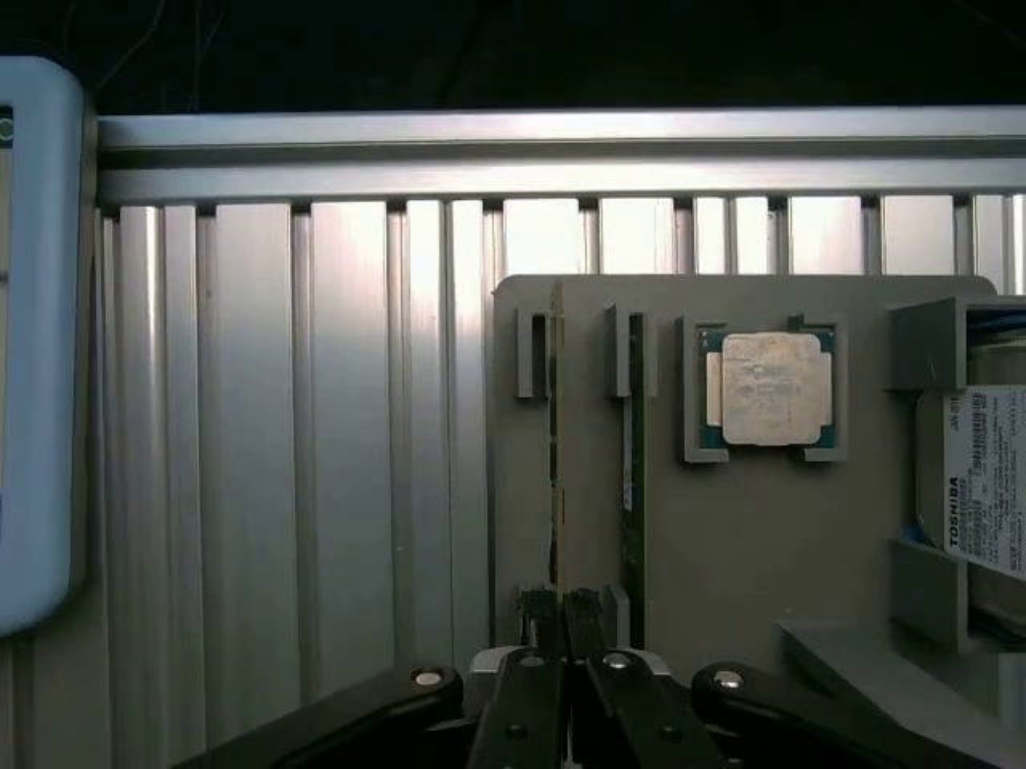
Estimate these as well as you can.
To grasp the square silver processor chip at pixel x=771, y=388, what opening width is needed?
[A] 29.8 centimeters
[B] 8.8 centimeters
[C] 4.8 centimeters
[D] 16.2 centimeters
[C] 4.8 centimeters
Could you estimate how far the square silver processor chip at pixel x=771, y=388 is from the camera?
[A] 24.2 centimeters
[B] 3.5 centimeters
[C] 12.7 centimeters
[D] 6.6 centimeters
[A] 24.2 centimeters
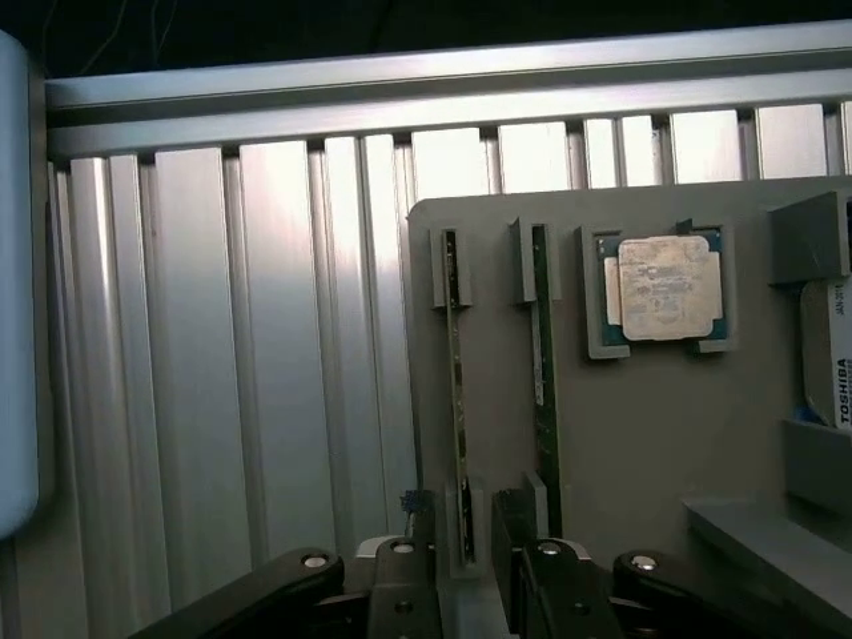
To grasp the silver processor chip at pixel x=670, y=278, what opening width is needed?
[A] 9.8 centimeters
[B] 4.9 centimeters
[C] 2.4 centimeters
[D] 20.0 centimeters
[B] 4.9 centimeters
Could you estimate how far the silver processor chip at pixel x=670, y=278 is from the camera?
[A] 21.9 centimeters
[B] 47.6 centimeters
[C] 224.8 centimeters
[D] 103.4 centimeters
[A] 21.9 centimeters
